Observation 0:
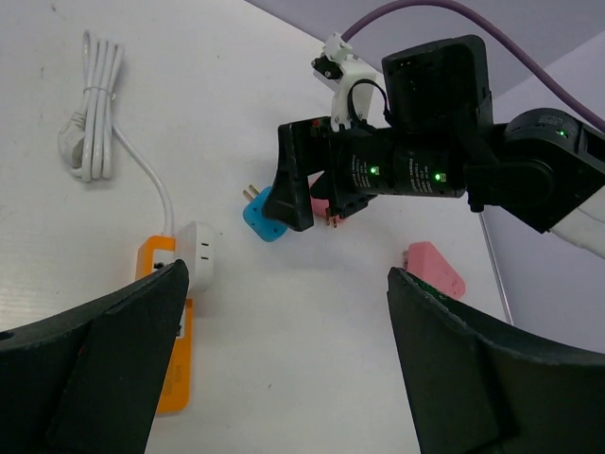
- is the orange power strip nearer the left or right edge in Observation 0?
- Left
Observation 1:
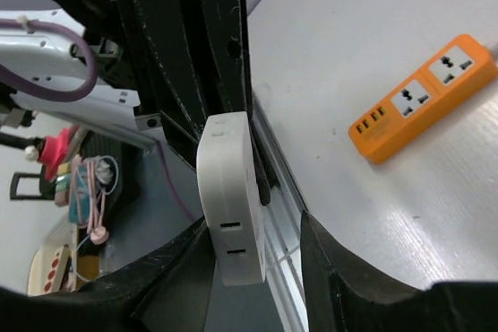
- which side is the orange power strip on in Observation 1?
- Right
